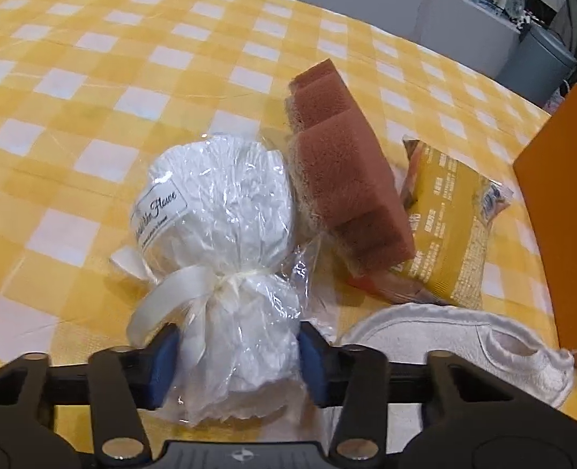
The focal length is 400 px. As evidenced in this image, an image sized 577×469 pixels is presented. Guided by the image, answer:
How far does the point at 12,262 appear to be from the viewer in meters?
0.156

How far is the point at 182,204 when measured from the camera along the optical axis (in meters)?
0.134

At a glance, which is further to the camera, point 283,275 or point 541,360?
point 541,360

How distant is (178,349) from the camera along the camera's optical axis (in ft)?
0.396

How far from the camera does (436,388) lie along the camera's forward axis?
8.1 cm

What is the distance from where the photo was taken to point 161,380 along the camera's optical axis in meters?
0.103

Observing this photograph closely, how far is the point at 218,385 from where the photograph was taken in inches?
4.64

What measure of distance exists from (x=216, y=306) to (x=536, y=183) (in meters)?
0.323

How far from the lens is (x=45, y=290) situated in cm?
15.5

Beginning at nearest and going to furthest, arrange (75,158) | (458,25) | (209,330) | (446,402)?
1. (446,402)
2. (209,330)
3. (75,158)
4. (458,25)

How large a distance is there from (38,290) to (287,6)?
0.384 metres

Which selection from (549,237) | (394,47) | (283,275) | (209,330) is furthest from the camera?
(394,47)

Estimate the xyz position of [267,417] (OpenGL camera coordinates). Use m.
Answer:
(-0.007, -0.071, -0.146)

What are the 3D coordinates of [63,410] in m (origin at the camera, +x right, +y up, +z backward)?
(-0.086, -0.069, -0.128)

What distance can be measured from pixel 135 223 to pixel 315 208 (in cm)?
7.1

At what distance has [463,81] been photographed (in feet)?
1.411

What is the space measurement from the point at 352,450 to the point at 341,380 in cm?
3.6

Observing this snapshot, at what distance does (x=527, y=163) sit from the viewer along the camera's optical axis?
33.1cm

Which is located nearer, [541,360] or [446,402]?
[446,402]

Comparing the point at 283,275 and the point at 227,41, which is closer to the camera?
the point at 283,275

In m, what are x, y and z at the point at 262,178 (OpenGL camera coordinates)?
(-0.009, 0.021, -0.150)

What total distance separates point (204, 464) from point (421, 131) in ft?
1.047
